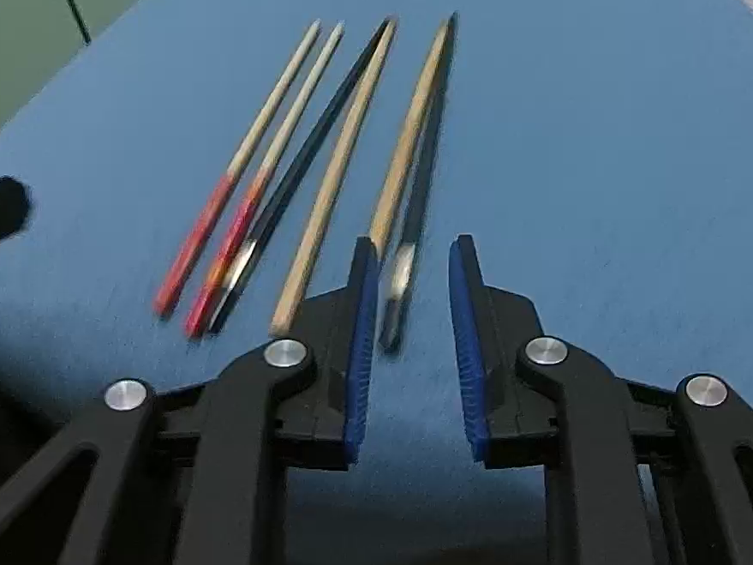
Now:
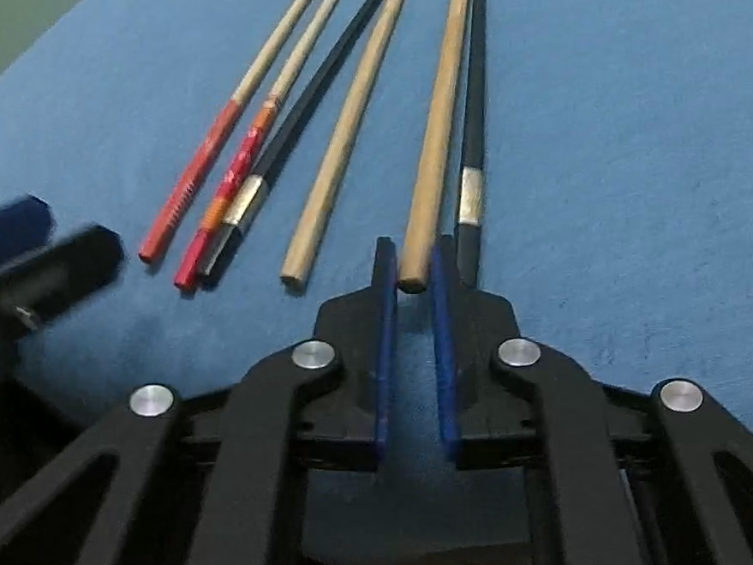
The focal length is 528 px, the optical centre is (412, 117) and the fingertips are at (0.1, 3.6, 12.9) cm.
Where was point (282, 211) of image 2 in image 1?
[271, 273]
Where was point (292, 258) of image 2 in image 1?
[279, 315]
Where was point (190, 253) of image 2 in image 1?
[196, 307]
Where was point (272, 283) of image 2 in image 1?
[265, 334]
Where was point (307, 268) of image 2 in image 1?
[292, 324]
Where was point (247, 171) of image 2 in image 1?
[242, 237]
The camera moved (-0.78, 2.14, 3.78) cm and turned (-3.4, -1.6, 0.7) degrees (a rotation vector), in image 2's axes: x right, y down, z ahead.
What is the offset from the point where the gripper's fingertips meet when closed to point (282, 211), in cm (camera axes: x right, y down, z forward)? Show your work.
Same point in image 1: (271, 273)
Lens distortion: too large to triangulate
Estimated depth ≈ 17.2 cm
Right of the camera ≈ -4.4 cm
Down from the camera ≈ 3.2 cm
From the fingertips = (right, down, depth) - fingertips = (-4.4, 3.2, 17.2) - (0.1, 3.6, 12.9) = (-4.5, -0.4, 4.3) cm
Between the fingers? no
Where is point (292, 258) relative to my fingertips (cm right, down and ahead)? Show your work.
Same point in image 1: (279, 315)
Lens distortion: too large to triangulate
Estimated depth ≈ 14.9 cm
Right of the camera ≈ -3.5 cm
Down from the camera ≈ 4.2 cm
From the fingertips = (right, down, depth) - fingertips = (-3.5, 4.2, 14.9) - (0.1, 3.6, 12.9) = (-3.6, 0.6, 2.0) cm
Between the fingers? no
